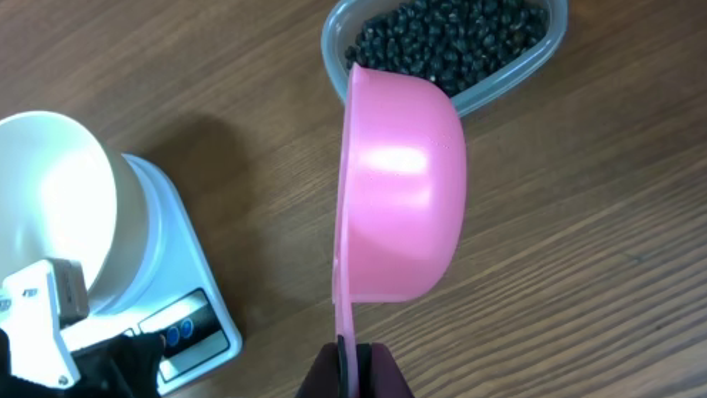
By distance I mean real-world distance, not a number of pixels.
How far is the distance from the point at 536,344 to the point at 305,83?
11.13 inches

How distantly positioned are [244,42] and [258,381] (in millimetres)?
303

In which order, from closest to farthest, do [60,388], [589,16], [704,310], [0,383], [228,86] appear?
1. [0,383]
2. [60,388]
3. [704,310]
4. [589,16]
5. [228,86]

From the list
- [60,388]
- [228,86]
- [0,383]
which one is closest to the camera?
[0,383]

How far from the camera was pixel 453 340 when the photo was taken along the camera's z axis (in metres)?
0.347

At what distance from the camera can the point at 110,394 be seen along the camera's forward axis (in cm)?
27.7

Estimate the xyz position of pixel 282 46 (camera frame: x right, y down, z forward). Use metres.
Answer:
(-0.065, -0.140, 0.423)

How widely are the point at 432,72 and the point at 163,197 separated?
0.810ft

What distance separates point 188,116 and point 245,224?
0.400ft

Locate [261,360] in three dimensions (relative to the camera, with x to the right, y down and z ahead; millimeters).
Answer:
(-75, 132, 379)

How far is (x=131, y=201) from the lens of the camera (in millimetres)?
342

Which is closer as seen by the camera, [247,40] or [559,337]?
[559,337]

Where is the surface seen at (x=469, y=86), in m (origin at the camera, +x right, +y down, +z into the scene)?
(0.081, -0.079, 0.323)

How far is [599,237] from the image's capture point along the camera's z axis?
13.17 inches

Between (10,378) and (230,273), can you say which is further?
(230,273)

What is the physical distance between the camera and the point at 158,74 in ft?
1.479

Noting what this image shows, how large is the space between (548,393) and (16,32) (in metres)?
0.630

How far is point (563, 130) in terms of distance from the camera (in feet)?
1.156

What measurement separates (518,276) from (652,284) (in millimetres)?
90

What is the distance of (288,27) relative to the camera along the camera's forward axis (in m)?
0.424

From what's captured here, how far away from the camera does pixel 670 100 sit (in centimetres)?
33.8

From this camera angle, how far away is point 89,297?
1.023 ft

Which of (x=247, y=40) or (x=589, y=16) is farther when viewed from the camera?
(x=247, y=40)
